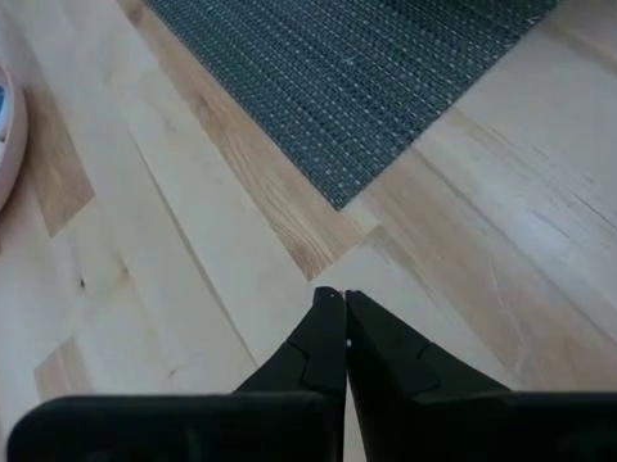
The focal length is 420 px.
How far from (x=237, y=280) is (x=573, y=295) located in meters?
0.146

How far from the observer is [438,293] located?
17.3 cm

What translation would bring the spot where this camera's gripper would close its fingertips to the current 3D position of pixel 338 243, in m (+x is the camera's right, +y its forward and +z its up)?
(0.005, 0.087, 0.014)

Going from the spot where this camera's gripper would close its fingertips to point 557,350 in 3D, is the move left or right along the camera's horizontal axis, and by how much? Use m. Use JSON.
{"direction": "right", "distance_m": 0.082}

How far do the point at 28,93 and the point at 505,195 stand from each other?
0.364 meters

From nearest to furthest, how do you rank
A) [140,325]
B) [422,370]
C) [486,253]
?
1. [422,370]
2. [486,253]
3. [140,325]

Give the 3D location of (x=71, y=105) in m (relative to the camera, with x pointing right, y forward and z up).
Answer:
(-0.178, 0.308, 0.094)

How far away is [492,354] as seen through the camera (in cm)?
16.0

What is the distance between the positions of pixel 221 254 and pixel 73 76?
214 mm

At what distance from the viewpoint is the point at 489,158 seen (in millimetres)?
181

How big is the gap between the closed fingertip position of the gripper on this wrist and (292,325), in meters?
0.089

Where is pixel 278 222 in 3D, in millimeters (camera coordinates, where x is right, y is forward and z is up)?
(-15, 212, 4)

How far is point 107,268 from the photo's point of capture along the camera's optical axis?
0.810 ft

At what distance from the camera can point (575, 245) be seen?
0.160 m

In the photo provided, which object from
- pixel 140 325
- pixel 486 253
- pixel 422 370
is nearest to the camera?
pixel 422 370

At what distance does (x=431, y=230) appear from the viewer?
0.596ft

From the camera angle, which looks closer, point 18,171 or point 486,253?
point 486,253

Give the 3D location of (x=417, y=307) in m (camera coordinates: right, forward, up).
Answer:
(0.045, 0.175, -0.032)

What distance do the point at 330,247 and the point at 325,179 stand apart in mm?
35

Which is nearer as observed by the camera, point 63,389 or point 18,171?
point 63,389

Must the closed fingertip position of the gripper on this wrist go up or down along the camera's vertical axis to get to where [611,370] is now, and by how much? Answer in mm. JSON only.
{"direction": "down", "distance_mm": 29}

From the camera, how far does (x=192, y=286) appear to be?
22.0 centimetres

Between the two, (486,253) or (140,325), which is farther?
(140,325)

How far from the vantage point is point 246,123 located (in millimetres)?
238

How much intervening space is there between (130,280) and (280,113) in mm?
128

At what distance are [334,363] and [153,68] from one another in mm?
278

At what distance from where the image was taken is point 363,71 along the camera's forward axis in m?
0.218
